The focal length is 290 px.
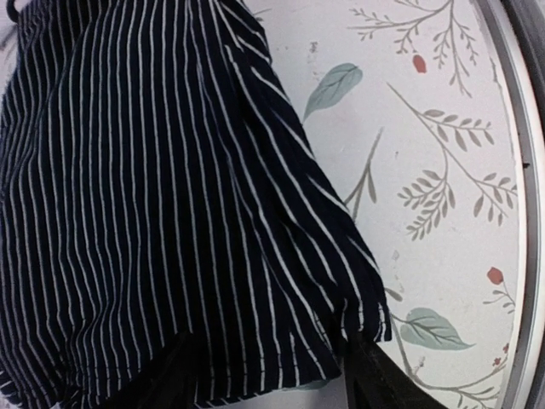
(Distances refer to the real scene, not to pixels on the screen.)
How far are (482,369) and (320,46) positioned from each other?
148mm

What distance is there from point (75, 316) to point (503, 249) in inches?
7.23

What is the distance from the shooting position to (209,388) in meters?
0.097

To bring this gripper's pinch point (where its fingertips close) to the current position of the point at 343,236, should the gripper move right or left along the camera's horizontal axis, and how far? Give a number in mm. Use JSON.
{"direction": "right", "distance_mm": 24}

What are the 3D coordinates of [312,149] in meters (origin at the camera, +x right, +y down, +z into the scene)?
(0.015, -0.018, 0.102)

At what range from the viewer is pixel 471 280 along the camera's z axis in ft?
0.287

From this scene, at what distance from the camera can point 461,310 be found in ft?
0.287

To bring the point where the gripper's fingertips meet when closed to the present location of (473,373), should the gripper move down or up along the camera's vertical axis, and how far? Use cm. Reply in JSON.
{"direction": "down", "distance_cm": 1.9}

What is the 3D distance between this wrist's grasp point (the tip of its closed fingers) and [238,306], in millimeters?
19

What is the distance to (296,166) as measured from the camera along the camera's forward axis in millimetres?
99

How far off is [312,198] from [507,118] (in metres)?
0.089

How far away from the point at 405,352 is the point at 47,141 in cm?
17.9

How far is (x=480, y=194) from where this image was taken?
0.089 m

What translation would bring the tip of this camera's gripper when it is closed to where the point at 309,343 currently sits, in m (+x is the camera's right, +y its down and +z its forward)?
(0.014, -0.001, 0.001)

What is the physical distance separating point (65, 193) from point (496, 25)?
212 millimetres

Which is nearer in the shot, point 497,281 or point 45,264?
point 497,281

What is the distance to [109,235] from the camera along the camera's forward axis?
10.6cm

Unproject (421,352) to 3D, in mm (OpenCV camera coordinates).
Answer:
(57, 57, 89)

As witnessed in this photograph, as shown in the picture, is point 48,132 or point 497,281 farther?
point 48,132

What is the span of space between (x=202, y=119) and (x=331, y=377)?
0.110 meters

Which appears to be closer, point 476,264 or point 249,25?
point 476,264

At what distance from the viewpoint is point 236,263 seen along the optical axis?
3.95 inches

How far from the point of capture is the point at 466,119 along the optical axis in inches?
3.58

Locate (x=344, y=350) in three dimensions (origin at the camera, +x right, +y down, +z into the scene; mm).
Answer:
(26, 53, 92)

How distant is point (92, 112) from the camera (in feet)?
0.357
